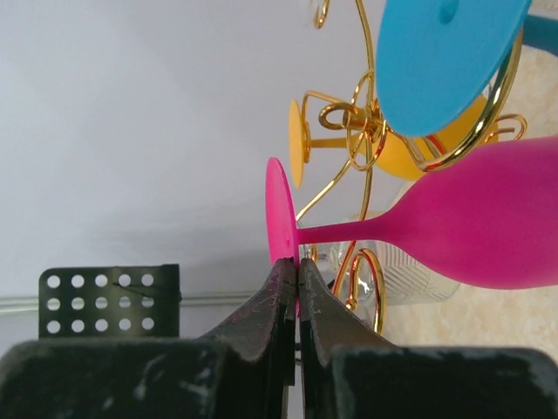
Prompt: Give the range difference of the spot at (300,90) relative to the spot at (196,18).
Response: 9.5cm farther.

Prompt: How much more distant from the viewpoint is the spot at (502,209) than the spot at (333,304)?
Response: Estimated 5.5cm.

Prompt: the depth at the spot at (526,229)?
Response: Its depth is about 14.9cm.

